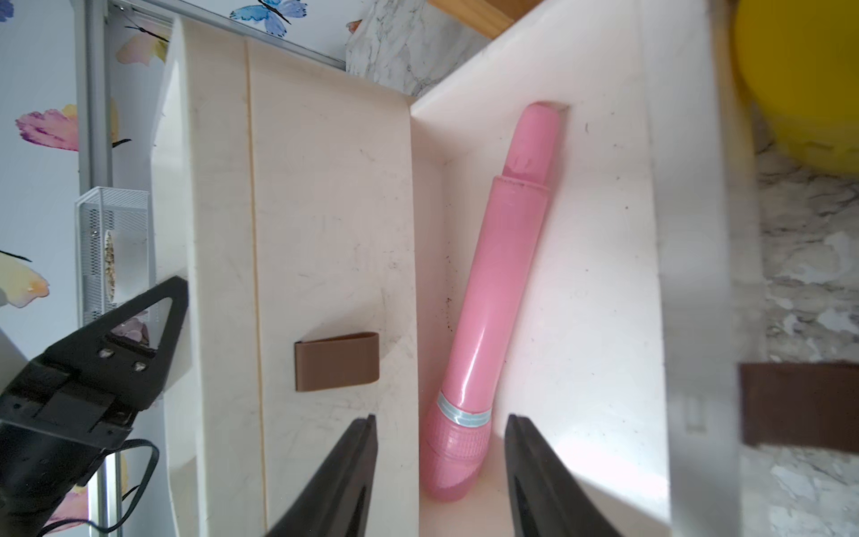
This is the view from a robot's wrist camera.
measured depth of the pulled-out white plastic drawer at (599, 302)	15.9 cm
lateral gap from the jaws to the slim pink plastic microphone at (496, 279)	right 3.7 cm
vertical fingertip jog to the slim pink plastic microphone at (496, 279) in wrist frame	up 0.4 cm
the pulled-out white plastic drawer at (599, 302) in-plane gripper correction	right 8.8 cm; up 0.1 cm
